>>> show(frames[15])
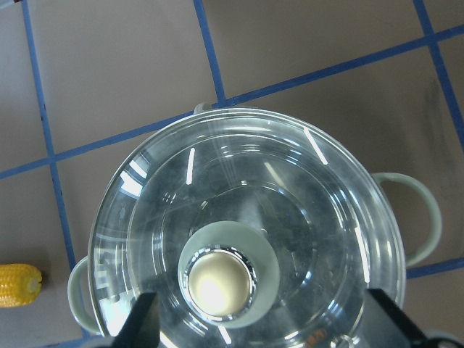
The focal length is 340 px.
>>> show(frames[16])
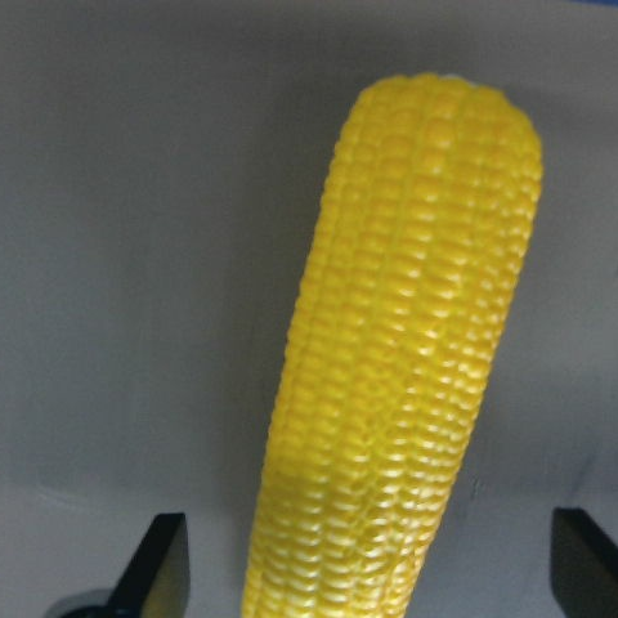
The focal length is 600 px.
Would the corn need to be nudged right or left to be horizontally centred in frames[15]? Right
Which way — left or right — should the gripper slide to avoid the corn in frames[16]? Left
